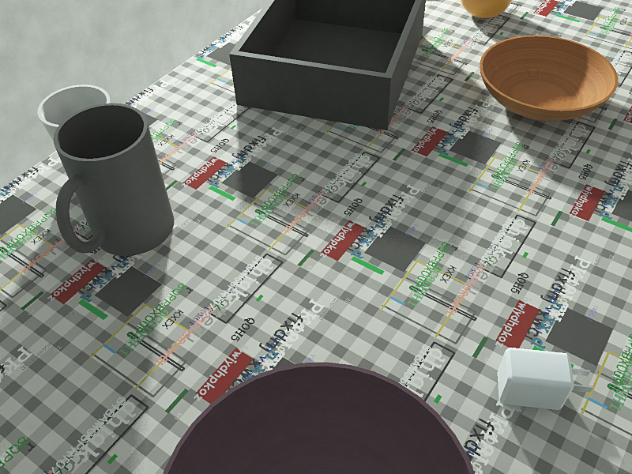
**Question:** The plug located at (537, 378) from the bowl located at (547, 77), distance, in millimeters? Return JSON.
**Answer:** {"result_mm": 426}

**Question:** Where along the depth axis is the mug located at (112, 182), counting from the camera, in millimeters? Return JSON.
**Answer:** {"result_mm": 503}

**Question:** For this image, determine the depth of the bin located at (332, 43). Answer in millimeters. Return JSON.
**Answer:** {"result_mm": 794}

